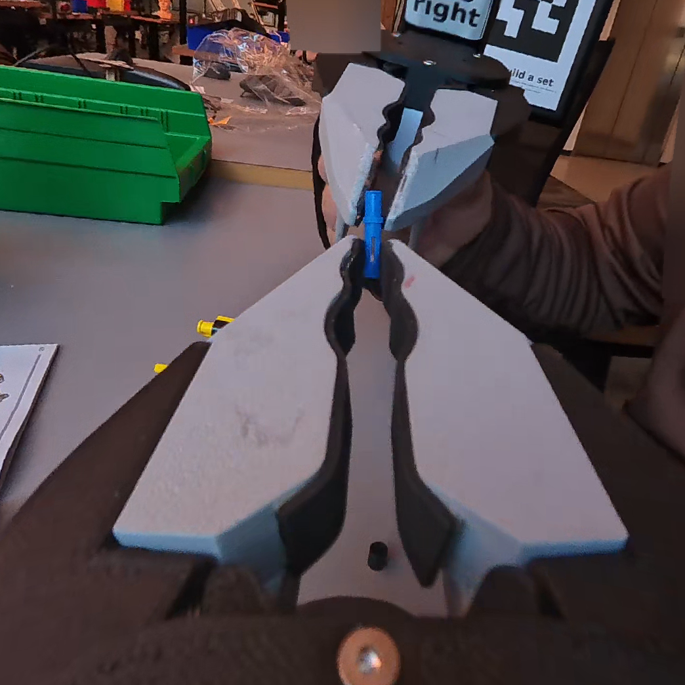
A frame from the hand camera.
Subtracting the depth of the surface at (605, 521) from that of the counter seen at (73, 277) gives 33.6 centimeters.
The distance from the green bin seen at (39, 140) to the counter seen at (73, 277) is 14.9 centimeters.
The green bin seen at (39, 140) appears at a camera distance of 45.7 centimeters.
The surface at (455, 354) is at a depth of 9.2 centimeters.
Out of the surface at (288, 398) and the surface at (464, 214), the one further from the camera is the surface at (464, 214).
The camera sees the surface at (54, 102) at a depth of 61.8 centimeters.
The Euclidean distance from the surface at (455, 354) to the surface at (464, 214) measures 21.1 centimeters.
